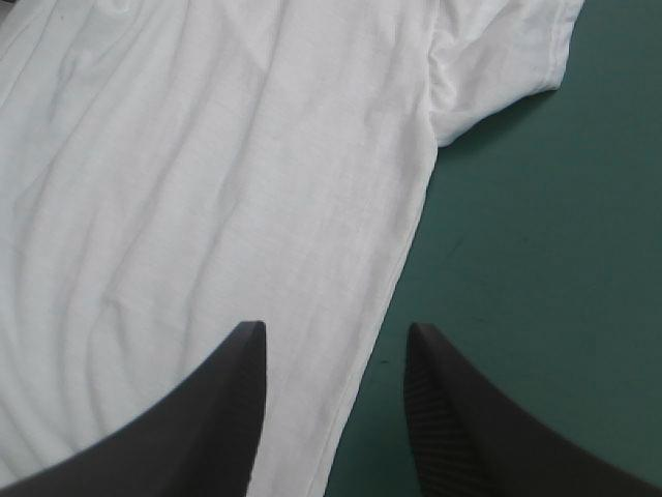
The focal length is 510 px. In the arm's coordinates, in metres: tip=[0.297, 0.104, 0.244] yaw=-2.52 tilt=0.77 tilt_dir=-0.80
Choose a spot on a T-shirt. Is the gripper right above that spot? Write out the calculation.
T-shirt: pixel (217, 163)
Where the gripper would land: (370, 403)
Offset right in the picture ≈ -0.099 m
Offset up in the picture ≈ 0.147 m
Picture right, in the arm's axes = (cos(yaw), sin(yaw)) = (cos(-2.52), sin(-2.52)) = (-0.813, -0.582)
Picture up, in the arm's axes = (-sin(yaw), cos(yaw)) = (0.582, -0.813)
Move = offset right × picture right + offset up × picture up = -0.099 × (-0.813, -0.582) + 0.147 × (0.582, -0.813) = (0.166, -0.062) m
Goal = tip + move = (0.297, 0.104) + (0.166, -0.062) = (0.463, 0.042) m
Distance to move = √(0.166² + (-0.062)²) = 0.177 m
Lined up (within 0.02 m)? 0.177 ≥ 0.02, so no
